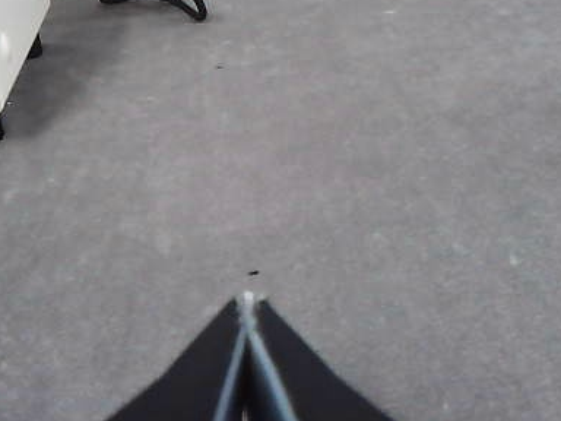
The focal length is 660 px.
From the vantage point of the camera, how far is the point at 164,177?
1.276 feet

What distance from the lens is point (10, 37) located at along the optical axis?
0.431 m

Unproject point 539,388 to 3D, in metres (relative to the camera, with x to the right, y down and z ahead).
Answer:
(0.101, 0.069, 0.265)

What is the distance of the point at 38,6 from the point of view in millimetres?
513

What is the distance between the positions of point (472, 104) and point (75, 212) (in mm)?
272

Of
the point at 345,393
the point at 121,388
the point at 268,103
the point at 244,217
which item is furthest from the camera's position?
the point at 268,103

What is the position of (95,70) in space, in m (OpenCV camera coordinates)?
(-0.148, -0.112, 0.518)

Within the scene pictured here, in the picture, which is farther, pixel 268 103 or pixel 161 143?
pixel 268 103

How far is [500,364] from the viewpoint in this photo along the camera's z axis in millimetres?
274

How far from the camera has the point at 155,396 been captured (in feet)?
0.293

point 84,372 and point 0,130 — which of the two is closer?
point 84,372

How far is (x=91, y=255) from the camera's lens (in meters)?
0.332

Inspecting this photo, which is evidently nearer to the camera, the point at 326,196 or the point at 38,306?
the point at 38,306

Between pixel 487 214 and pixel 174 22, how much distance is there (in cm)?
36.7

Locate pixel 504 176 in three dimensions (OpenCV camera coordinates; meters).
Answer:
(0.128, -0.020, 0.383)

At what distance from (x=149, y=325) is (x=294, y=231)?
9.3 centimetres

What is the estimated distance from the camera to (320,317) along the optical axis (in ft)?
0.969

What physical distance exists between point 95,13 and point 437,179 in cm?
40.2

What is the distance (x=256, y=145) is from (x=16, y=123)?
170 millimetres

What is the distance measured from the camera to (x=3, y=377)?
0.271m

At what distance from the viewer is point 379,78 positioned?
491 mm

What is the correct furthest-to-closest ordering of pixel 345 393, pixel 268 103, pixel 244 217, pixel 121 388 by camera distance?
pixel 268 103
pixel 244 217
pixel 121 388
pixel 345 393

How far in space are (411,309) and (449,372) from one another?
3.6 centimetres
